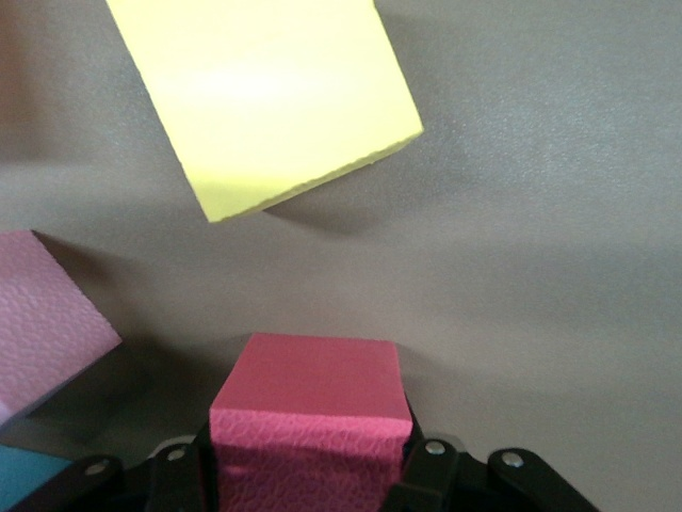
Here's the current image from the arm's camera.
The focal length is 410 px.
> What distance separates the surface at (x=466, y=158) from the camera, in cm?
From the lens, the surface at (x=466, y=158) is about 15.8 cm away.
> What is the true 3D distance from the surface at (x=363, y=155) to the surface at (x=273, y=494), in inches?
In the real scene, the surface at (x=363, y=155) and the surface at (x=273, y=494) are separated by 3.7 in, point to point.
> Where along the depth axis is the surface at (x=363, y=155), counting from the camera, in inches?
The surface at (x=363, y=155) lies at roughly 4.0 in from the camera.
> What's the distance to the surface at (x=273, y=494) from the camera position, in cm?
The surface at (x=273, y=494) appears at a camera distance of 11.4 cm.
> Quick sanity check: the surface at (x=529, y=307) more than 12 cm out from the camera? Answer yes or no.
Yes.
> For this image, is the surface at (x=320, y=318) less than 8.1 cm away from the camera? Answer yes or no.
No.
